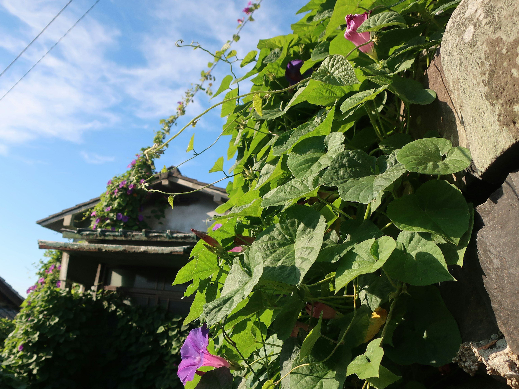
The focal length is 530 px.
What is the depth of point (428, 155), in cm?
51.7
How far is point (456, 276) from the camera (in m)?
0.57
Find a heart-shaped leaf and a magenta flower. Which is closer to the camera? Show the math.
Heart-shaped leaf: pixel (361, 175), depth ~ 53.9 cm
Magenta flower: pixel (197, 355), depth ~ 70.9 cm
Compare the depths: 53.9 < 70.9
Closer: heart-shaped leaf
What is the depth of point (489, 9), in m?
0.48
